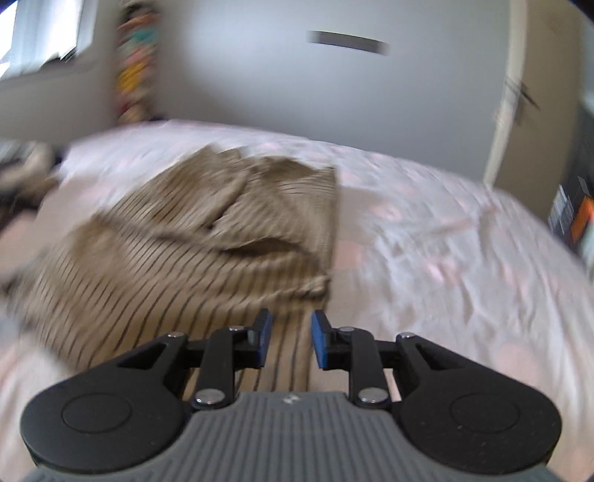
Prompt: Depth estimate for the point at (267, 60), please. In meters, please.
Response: 1.479m

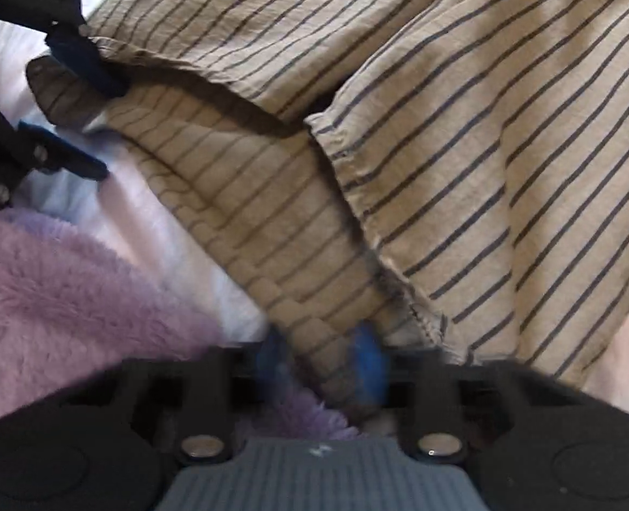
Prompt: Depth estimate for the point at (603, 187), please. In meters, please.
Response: 0.124m

